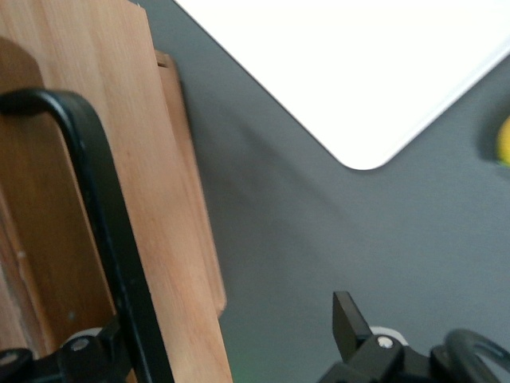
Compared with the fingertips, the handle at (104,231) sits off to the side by 42 millimetres to the left.
